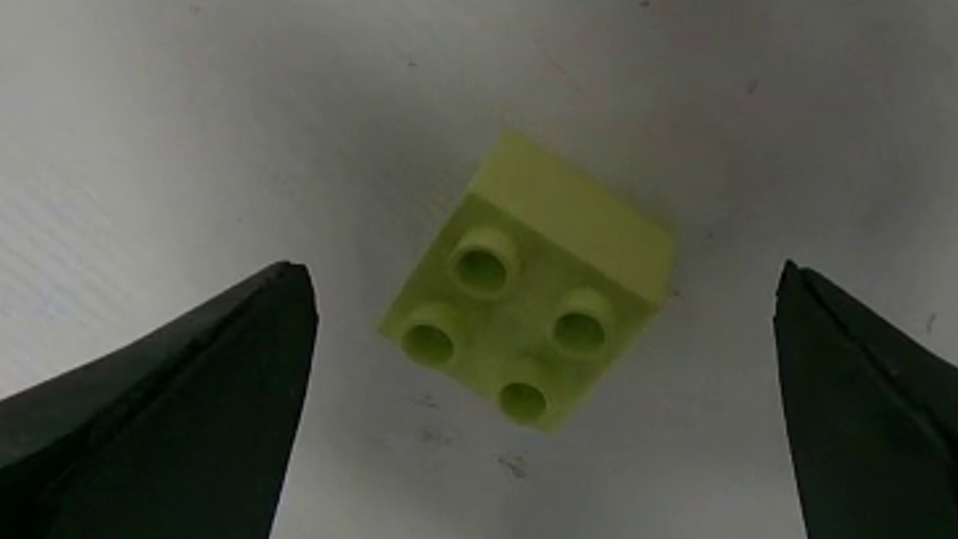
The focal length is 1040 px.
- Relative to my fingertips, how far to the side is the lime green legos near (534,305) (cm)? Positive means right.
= -0.1
